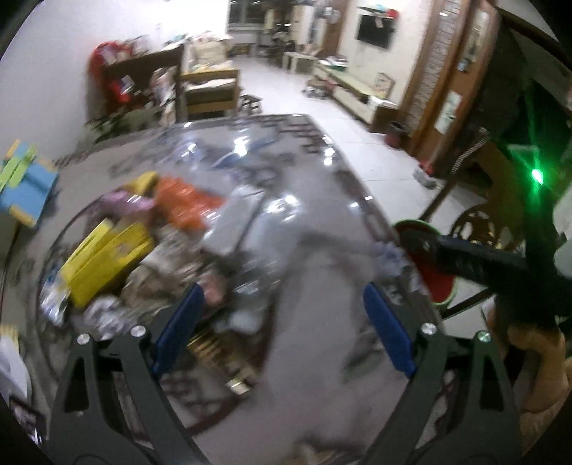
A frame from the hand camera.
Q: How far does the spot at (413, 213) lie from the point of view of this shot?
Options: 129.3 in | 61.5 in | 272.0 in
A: 61.5 in
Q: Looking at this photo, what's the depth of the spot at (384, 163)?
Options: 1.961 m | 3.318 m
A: 1.961 m
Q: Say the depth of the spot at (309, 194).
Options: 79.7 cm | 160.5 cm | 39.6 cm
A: 39.6 cm
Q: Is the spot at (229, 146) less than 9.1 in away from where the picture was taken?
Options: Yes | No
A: No
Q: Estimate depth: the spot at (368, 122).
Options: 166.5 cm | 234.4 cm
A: 234.4 cm
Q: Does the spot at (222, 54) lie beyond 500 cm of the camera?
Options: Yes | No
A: No
